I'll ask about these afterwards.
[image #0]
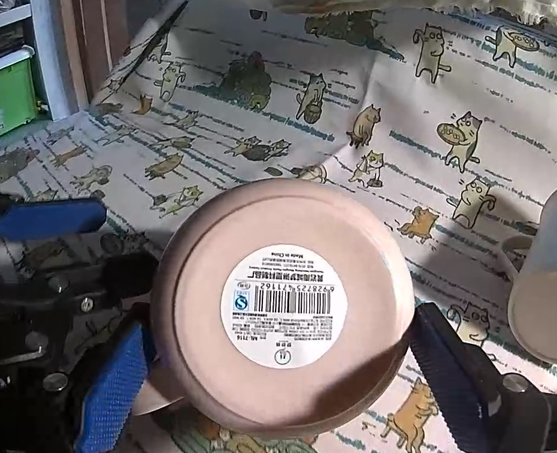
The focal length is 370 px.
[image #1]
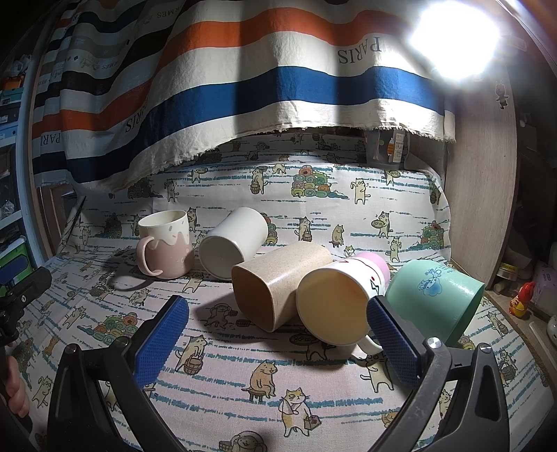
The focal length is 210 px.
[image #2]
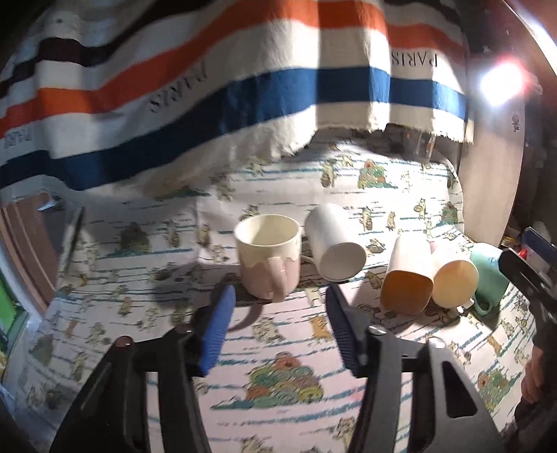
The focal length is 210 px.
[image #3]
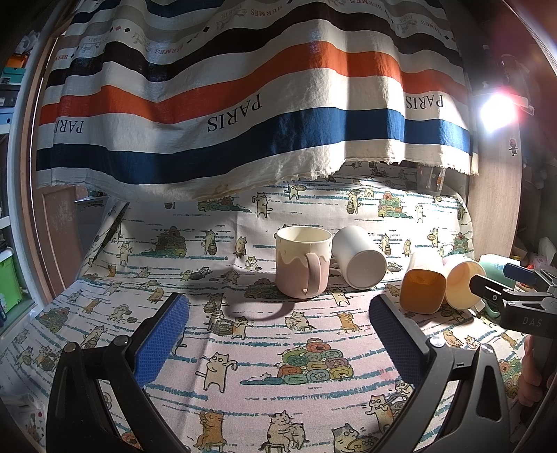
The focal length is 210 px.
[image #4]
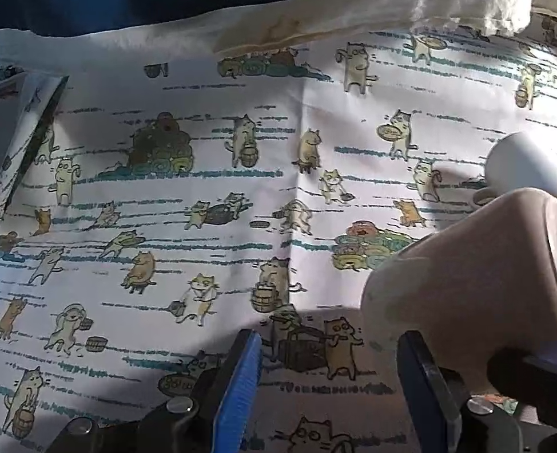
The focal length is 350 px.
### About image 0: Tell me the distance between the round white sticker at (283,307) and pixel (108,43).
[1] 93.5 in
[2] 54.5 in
[2] 54.5 in

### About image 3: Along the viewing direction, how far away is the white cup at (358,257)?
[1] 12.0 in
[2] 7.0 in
[1] 12.0 in

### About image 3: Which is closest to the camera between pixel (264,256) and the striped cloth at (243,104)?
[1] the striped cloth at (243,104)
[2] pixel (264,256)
[1] the striped cloth at (243,104)

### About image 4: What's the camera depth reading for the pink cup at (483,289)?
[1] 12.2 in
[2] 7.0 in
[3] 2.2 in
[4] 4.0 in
[4] 4.0 in

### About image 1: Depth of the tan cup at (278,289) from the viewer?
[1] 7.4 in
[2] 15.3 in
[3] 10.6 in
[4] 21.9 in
[1] 7.4 in

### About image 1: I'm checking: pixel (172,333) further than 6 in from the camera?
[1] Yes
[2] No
[2] No

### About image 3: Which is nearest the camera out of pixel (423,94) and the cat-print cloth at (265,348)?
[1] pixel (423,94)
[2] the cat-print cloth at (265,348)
[2] the cat-print cloth at (265,348)

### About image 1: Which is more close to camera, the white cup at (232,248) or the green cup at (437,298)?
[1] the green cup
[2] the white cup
[1] the green cup

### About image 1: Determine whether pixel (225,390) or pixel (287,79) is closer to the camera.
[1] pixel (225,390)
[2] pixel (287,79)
[1] pixel (225,390)

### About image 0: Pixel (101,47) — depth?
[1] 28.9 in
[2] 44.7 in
[2] 44.7 in

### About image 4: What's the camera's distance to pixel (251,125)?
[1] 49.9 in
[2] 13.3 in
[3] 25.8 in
[2] 13.3 in

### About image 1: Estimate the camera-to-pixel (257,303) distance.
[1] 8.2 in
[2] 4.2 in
[1] 8.2 in

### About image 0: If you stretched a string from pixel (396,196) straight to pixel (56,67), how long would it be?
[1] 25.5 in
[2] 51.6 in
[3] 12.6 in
[2] 51.6 in

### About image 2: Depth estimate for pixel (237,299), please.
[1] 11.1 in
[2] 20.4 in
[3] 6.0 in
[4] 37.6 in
[1] 11.1 in

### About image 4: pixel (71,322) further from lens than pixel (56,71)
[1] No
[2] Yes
[1] No

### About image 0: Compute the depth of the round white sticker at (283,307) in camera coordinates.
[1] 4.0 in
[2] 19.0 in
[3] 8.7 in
[1] 4.0 in

